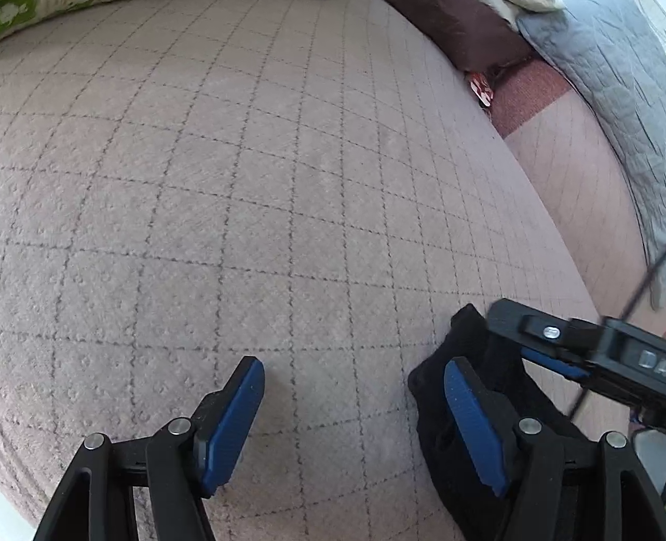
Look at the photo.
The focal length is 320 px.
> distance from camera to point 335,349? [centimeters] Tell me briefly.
Point 335,349 has a depth from the camera of 14.2 cm.
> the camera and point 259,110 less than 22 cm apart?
yes
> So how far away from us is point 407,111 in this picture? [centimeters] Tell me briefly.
Looking through the camera, point 407,111 is about 26.8 cm away.
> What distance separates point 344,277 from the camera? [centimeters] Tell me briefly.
The camera is separated from point 344,277 by 16.0 cm.
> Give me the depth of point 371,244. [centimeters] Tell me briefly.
In this image, the depth of point 371,244 is roughly 17.9 cm.
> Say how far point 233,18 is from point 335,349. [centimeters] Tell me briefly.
Point 233,18 and point 335,349 are 25.8 cm apart.
